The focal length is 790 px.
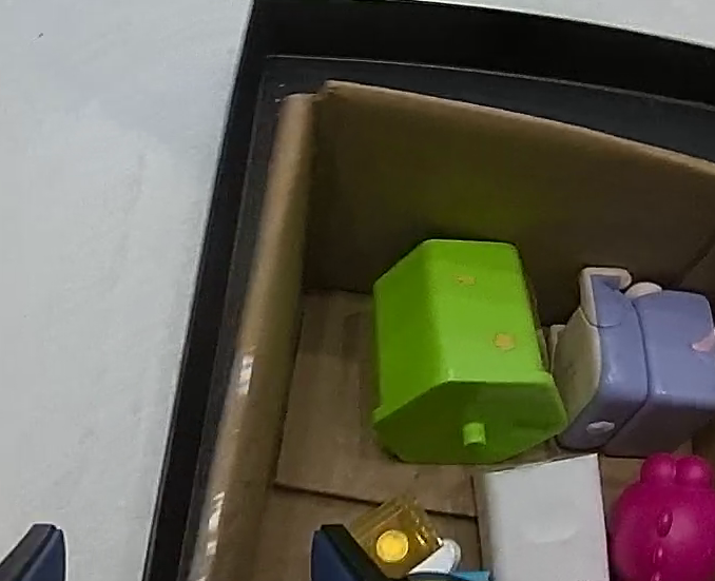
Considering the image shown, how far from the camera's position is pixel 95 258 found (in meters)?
0.271

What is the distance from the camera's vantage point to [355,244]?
235mm

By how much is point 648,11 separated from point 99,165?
0.889 feet

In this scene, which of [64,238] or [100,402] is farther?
[64,238]

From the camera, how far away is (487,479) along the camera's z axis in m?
0.213

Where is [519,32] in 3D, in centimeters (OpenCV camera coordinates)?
(6.9, -10.4, 30.5)

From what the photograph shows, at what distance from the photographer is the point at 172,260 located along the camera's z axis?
27.2 cm

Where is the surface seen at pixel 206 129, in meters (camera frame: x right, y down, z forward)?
(-0.058, -0.065, 0.303)

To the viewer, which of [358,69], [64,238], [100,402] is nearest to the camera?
[100,402]

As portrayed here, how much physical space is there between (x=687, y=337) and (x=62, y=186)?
228 mm

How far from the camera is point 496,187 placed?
0.674 ft

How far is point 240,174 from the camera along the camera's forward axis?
281 mm

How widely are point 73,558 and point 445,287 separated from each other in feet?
0.451

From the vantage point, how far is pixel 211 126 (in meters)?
0.304

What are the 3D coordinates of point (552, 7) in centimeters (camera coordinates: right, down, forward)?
(9.7, -13.4, 35.1)

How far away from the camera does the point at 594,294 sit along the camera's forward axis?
0.732 ft

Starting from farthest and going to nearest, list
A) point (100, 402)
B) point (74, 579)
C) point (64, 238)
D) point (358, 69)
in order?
point (358, 69) > point (64, 238) > point (100, 402) > point (74, 579)

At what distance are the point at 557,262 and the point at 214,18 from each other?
0.197m

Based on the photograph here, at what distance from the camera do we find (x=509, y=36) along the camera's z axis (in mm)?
307

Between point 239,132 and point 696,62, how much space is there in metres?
0.196

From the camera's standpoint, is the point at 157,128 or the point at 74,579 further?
the point at 157,128

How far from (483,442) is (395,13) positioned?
0.176 metres

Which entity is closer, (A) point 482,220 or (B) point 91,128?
(A) point 482,220
